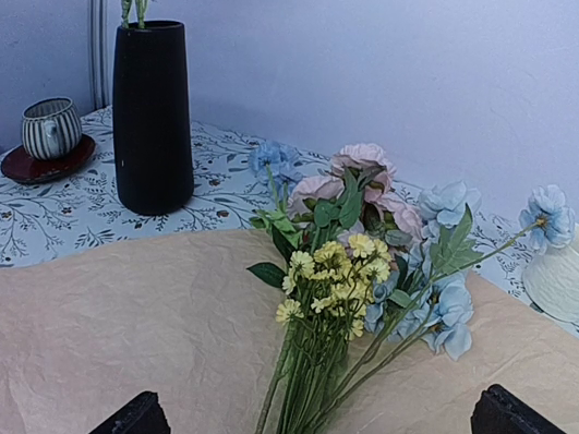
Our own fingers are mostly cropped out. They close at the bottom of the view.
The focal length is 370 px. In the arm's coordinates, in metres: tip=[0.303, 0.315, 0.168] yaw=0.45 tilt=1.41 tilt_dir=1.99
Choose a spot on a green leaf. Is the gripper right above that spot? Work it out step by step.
Green leaf: pixel (272, 275)
Going straight down, the gripper lands: below the picture
Error right in the picture ≈ -0.021 m
Error up in the picture ≈ 0.184 m
Picture right, in the arm's axes = (cos(yaw), sin(yaw)) = (cos(0.45), sin(0.45)) = (0.900, 0.435)
Picture up, in the arm's axes = (-sin(yaw), cos(yaw)) = (-0.435, 0.900)
Move = error right * picture right + error up * picture up = -0.021 * (0.900, 0.435) + 0.184 * (-0.435, 0.900) = (-0.099, 0.156) m
Goal = tip + move = (0.303, 0.315) + (-0.099, 0.156) = (0.204, 0.471) m
Length of the move = sqrt((-0.099)^2 + 0.156^2) = 0.185 m
Lined up (within 0.02 m)? 0.185 >= 0.02, so no
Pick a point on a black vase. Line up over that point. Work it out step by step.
Black vase: pixel (151, 74)
Going straight down, the gripper lands: below the picture
Error right in the picture ≈ -0.162 m
Error up in the picture ≈ 0.300 m
Picture right, in the arm's axes = (cos(yaw), sin(yaw)) = (cos(0.45), sin(0.45)) = (0.900, 0.435)
Picture up, in the arm's axes = (-sin(yaw), cos(yaw)) = (-0.435, 0.900)
Move = error right * picture right + error up * picture up = -0.162 * (0.900, 0.435) + 0.300 * (-0.435, 0.900) = (-0.276, 0.200) m
Goal = tip + move = (0.303, 0.315) + (-0.276, 0.200) = (0.027, 0.515) m
Length of the move = sqrt((-0.276)^2 + 0.200^2) = 0.341 m
Lined up to begin with (within 0.02 m)? 0.341 >= 0.02, so no
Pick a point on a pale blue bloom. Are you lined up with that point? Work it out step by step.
Pale blue bloom: pixel (441, 205)
Going straight down, the gripper lands: below the picture
Error right in the picture ≈ 0.136 m
Error up in the picture ≈ 0.254 m
Picture right, in the arm's axes = (cos(yaw), sin(yaw)) = (cos(0.45), sin(0.45)) = (0.900, 0.435)
Picture up, in the arm's axes = (-sin(yaw), cos(yaw)) = (-0.435, 0.900)
Move = error right * picture right + error up * picture up = 0.136 * (0.900, 0.435) + 0.254 * (-0.435, 0.900) = (0.012, 0.288) m
Goal = tip + move = (0.303, 0.315) + (0.012, 0.288) = (0.315, 0.603) m
Length of the move = sqrt(0.012^2 + 0.288^2) = 0.288 m
Lined up (within 0.02 m)? 0.288 >= 0.02, so no
